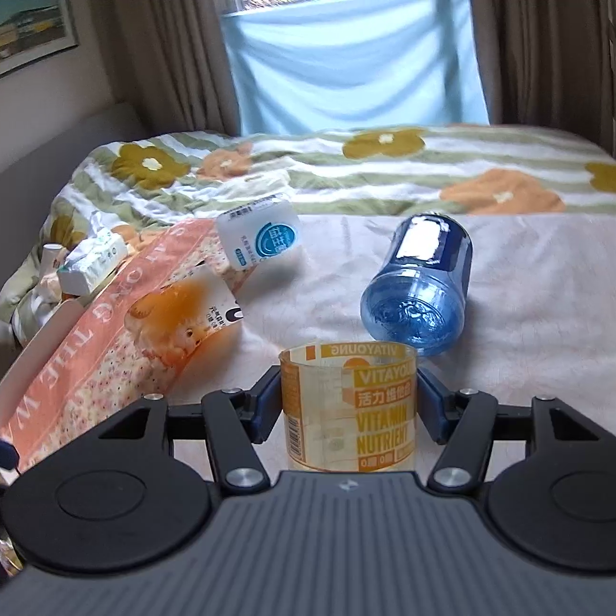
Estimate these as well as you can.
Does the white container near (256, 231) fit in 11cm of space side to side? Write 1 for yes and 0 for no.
1

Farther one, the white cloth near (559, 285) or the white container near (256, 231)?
white container

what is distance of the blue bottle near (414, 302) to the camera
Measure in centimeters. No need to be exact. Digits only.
20

